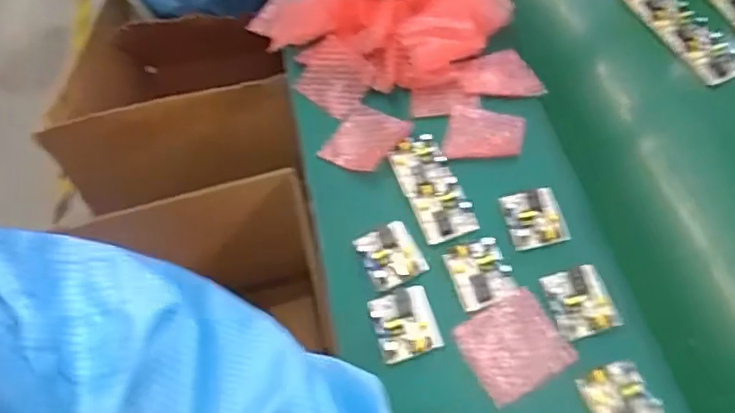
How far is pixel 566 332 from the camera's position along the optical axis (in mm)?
667

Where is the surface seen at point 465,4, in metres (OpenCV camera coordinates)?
(0.150, -0.308, 0.891)

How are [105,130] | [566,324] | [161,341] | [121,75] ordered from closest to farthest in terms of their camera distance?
[161,341], [566,324], [105,130], [121,75]

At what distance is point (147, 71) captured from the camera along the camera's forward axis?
1.673 metres

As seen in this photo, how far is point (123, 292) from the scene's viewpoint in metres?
0.412

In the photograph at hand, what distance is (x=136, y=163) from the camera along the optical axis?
113.4cm

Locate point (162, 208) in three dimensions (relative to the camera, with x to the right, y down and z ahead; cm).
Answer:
(-28.4, 0.2, 87.9)

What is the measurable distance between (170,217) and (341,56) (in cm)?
34.5

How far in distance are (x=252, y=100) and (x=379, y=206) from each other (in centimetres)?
36.8

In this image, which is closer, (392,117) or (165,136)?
(392,117)

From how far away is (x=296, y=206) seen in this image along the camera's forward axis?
2.922ft

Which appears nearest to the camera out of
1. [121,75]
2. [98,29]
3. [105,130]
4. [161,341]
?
[161,341]

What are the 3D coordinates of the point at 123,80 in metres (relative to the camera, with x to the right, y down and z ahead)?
(-0.596, -0.313, 1.552)

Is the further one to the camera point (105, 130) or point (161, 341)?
point (105, 130)

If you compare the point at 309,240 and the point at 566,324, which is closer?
the point at 566,324

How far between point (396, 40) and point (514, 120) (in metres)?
0.209

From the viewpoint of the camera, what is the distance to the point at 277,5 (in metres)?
1.026

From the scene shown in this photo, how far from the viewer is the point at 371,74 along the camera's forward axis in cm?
90.0

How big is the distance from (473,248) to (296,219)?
0.954 feet

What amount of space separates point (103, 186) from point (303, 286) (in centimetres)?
40.5

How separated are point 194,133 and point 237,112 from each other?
0.094 m

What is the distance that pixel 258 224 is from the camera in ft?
3.002

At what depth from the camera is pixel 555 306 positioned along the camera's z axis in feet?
2.232
